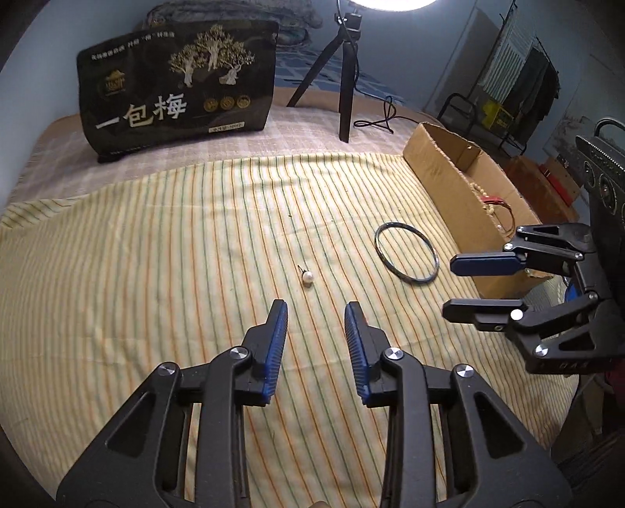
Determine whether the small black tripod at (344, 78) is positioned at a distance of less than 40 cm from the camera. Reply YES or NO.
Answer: YES.
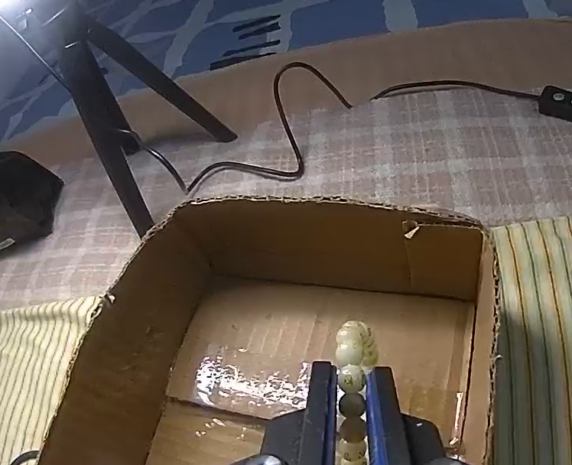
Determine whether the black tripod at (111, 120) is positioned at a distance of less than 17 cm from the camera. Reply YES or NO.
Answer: NO.
